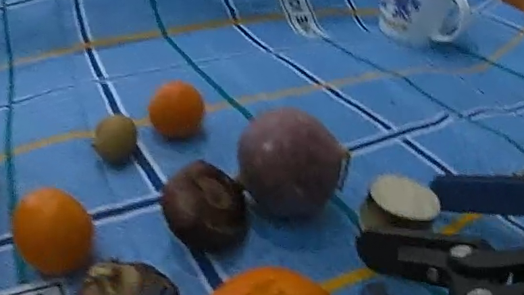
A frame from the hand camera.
Does the width of the purple fruit @ column 292, row 164 exceed 0.02 meters? True or false?
Answer: True
